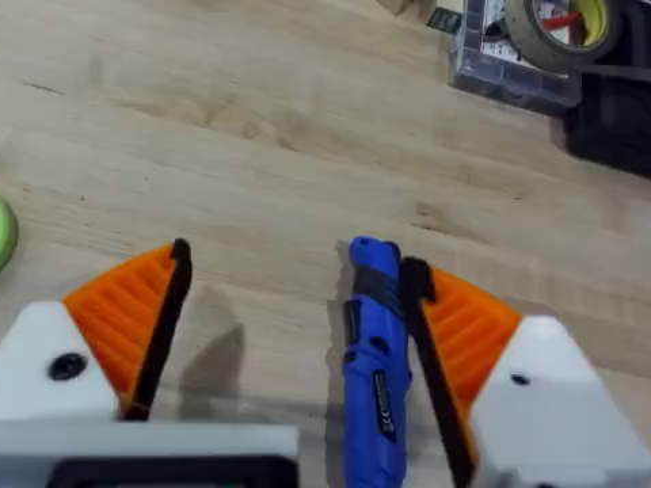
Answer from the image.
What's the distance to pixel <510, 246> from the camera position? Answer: 19 inches
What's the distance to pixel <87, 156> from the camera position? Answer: 16 inches
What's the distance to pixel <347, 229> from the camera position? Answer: 18 inches
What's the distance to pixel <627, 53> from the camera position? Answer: 20 inches
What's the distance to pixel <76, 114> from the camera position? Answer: 16 inches
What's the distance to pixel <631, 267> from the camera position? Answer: 20 inches
